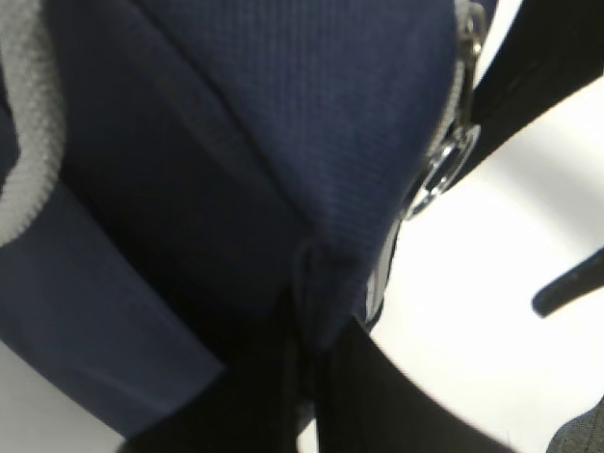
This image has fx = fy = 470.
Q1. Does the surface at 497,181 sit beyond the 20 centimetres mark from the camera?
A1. yep

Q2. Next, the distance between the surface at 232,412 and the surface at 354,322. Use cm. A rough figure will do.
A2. 4

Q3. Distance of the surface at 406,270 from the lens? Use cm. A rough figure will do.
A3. 29

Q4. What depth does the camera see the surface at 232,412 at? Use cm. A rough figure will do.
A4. 7

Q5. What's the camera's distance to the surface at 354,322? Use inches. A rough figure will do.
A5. 4

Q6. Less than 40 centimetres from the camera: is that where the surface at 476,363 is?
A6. yep

